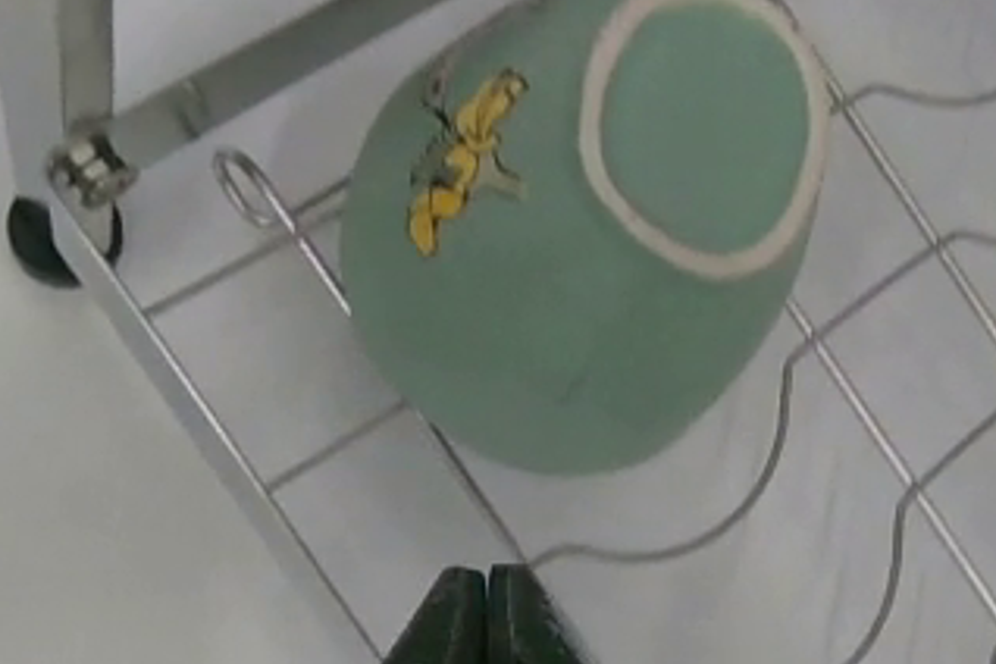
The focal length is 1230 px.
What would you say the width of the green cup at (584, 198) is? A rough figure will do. 9 centimetres, roughly.
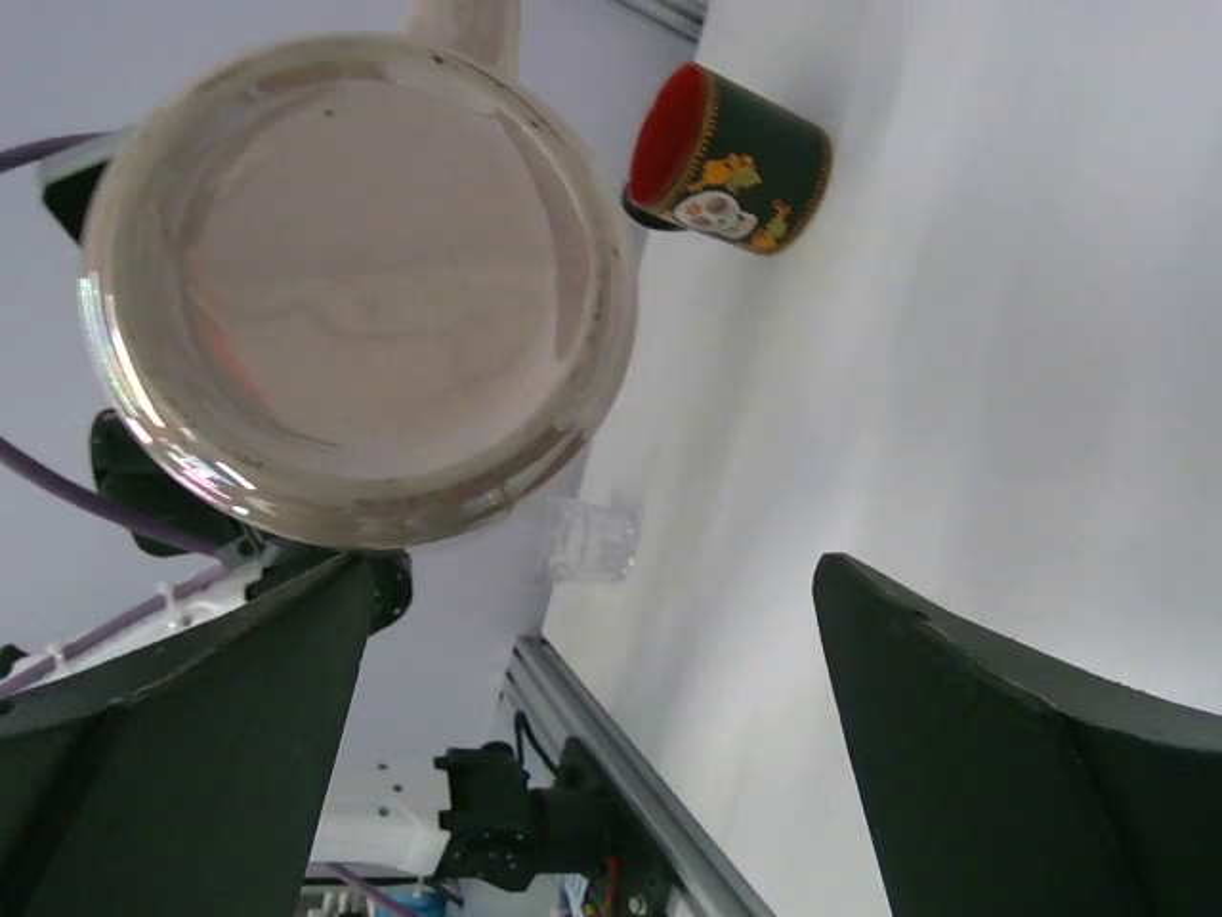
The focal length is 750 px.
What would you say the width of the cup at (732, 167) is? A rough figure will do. 10 centimetres, roughly.
